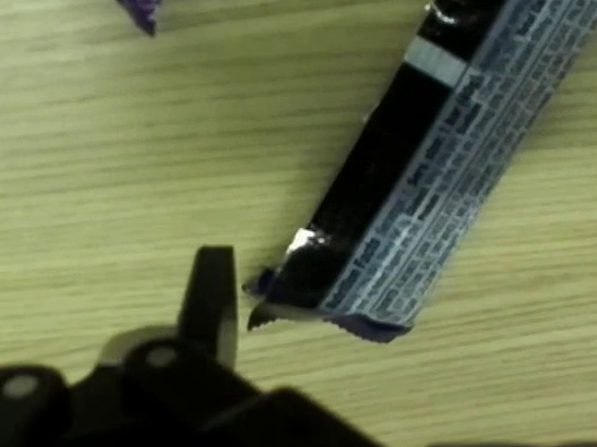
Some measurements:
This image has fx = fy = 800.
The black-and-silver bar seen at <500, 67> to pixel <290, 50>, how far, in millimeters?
51 millimeters

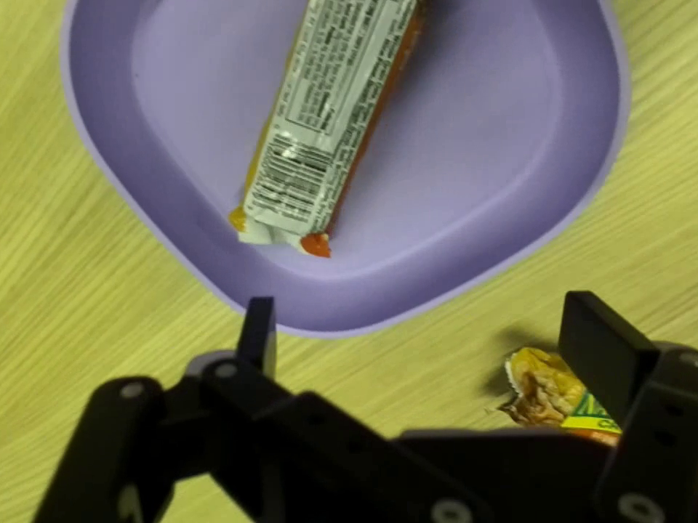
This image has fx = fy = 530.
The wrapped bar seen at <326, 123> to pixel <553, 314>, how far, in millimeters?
149 millimeters

